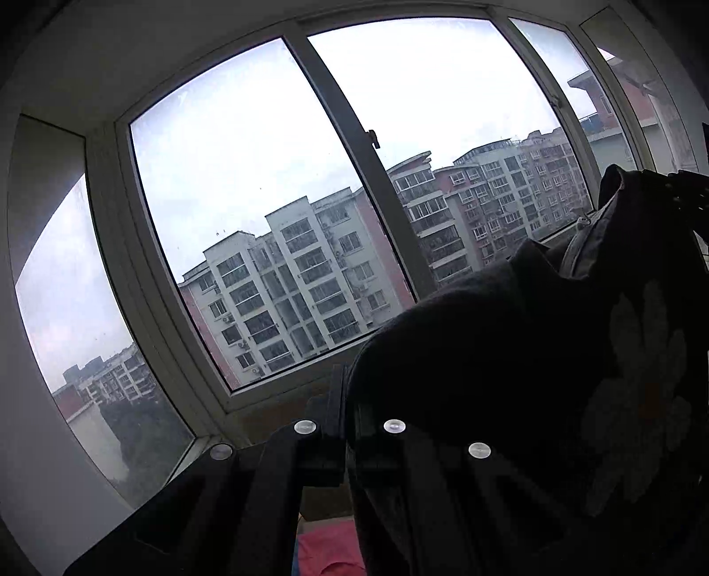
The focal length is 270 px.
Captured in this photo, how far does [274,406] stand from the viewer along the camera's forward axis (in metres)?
0.656

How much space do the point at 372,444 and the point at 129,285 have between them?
0.798m

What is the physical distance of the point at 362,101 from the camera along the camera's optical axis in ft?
1.910

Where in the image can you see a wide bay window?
[310,199]

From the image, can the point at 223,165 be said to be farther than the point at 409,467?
Yes

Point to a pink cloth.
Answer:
(327, 553)

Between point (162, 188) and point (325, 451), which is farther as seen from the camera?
point (162, 188)

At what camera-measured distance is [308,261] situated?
0.656 metres

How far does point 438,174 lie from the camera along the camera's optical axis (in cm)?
64.4

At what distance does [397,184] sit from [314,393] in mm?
567

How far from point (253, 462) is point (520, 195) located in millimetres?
890

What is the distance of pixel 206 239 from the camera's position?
625 mm

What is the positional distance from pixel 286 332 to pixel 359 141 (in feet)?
1.692

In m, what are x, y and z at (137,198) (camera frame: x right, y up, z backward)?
(-0.599, 0.289, -0.551)

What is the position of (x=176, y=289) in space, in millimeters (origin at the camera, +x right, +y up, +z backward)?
(-468, 33, -627)

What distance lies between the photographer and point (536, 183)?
659 millimetres

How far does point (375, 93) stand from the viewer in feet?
1.898

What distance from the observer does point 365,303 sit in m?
0.683

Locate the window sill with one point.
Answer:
(274, 411)
